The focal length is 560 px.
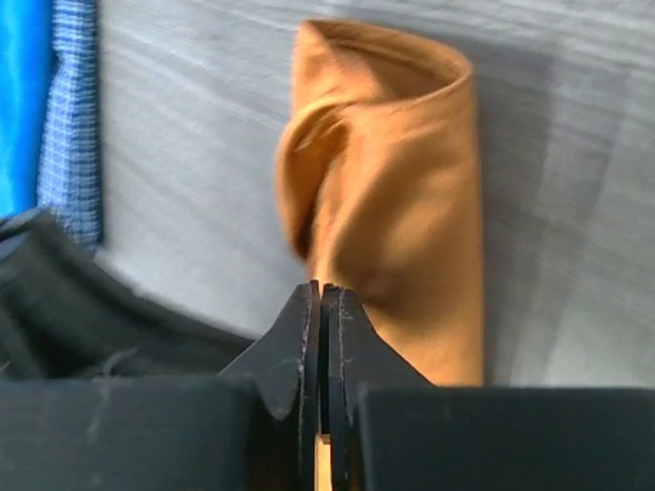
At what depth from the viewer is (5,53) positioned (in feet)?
1.119

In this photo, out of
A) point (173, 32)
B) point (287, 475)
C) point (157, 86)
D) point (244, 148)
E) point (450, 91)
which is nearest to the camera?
point (287, 475)

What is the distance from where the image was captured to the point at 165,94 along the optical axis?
272mm

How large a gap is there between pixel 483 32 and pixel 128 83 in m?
0.214

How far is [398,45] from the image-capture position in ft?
0.508

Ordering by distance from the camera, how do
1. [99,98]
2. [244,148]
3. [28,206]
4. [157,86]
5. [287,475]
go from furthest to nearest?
[28,206]
[99,98]
[157,86]
[244,148]
[287,475]

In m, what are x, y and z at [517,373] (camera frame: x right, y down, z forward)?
(0.054, 0.037, 0.159)

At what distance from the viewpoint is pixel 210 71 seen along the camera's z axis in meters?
0.240

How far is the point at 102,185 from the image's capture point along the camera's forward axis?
0.352 metres

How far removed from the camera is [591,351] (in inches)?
5.59

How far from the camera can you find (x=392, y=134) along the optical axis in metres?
0.140

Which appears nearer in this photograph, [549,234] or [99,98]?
[549,234]

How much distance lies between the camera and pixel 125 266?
35.3cm

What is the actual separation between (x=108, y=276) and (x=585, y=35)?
0.498 ft

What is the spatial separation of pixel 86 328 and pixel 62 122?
21.7 cm

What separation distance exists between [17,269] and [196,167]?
135 millimetres

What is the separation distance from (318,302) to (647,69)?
0.088 m

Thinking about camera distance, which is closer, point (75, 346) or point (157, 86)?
point (75, 346)

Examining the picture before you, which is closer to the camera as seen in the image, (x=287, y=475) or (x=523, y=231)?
(x=287, y=475)

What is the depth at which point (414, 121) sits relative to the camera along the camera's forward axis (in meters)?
0.138

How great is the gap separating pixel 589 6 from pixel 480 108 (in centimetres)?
3.6

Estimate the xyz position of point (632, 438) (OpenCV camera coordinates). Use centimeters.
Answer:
(1.8, 1.1, 3.3)

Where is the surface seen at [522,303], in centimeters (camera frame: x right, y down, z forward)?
(5.4, 1.6, 15.4)
